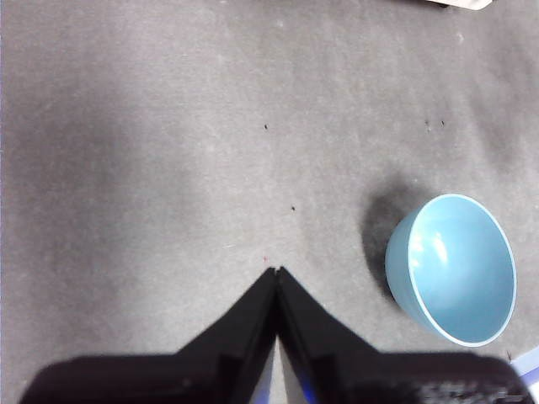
Operator: Measure the width of the bowl at 455,269 from the image.
[A] 12.2 centimetres
[B] 7.4 centimetres
Robot: A
Operator: What is the depth value of the bowl at 455,269?
[A] 21.6 centimetres
[B] 12.7 centimetres
[C] 36.7 centimetres
Robot: C
